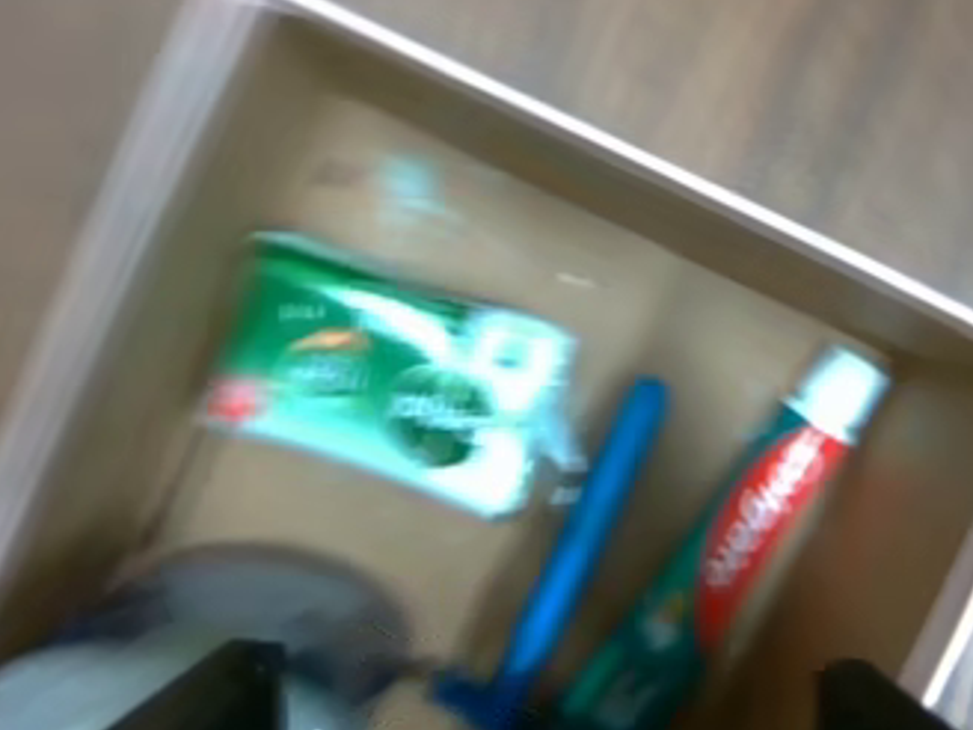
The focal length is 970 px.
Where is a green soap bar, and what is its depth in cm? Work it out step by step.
Position in the image: (384, 375)
Edges: (234, 324), (544, 426)
Size in pixels = sqrt((544 - 234)^2 + (426 - 324)^2) = 326 px
Real size: about 8.8 cm
Distance from the camera = focal length * real size / size in pixels = 970 * 8.8 / 326 = 26.2 cm
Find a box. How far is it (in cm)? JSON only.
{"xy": [544, 218], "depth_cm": 28.5}
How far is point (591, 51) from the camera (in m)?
0.284
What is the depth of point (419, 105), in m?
0.244
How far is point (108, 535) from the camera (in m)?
0.253
